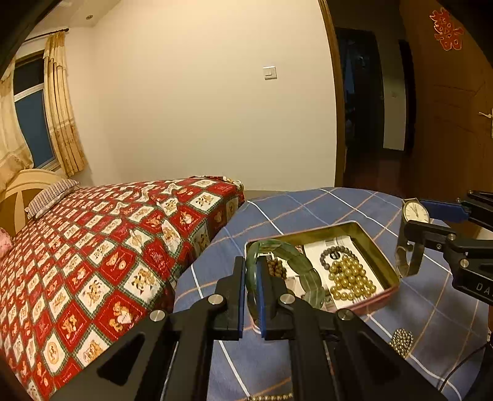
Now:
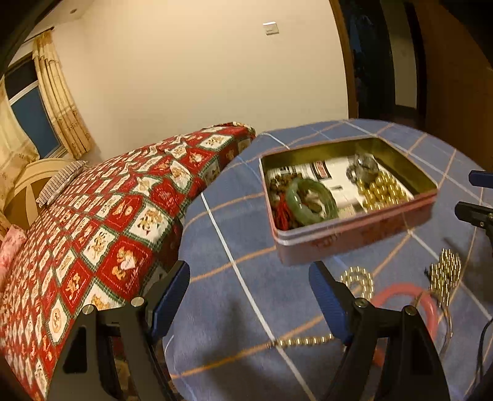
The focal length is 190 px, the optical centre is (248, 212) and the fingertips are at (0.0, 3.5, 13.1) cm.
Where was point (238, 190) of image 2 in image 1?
[224, 265]
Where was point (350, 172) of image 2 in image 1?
[324, 258]
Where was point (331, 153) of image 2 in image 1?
[310, 236]
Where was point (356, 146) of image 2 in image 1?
[334, 229]
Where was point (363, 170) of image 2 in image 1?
[337, 255]
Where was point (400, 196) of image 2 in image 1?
[366, 284]
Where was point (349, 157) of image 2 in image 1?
[327, 240]
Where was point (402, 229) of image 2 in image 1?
[363, 314]
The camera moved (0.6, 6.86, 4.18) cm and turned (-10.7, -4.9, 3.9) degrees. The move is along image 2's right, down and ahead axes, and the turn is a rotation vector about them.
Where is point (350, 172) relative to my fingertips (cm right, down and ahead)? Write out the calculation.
In image 1: (324, 258)
Lens distortion: too large to triangulate
Estimated depth ≈ 24.2 cm
Right of the camera ≈ 14.8 cm
Down from the camera ≈ -5.8 cm
From the fingertips = (right, down, depth) - fingertips = (14.8, -5.8, 24.2) - (0.0, 3.5, 13.1) = (14.8, -9.3, 11.1) cm
Would closing now pinch that exact spot? no
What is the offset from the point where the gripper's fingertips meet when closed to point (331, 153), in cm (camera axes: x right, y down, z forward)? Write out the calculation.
In image 1: (310, 236)
Lens distortion: too large to triangulate
Estimated depth ≈ 26.1 cm
Right of the camera ≈ 12.6 cm
Down from the camera ≈ -9.0 cm
From the fingertips = (right, down, depth) - fingertips = (12.6, -9.0, 26.1) - (0.0, 3.5, 13.1) = (12.6, -12.5, 13.0) cm
Would closing now pinch that exact spot? no
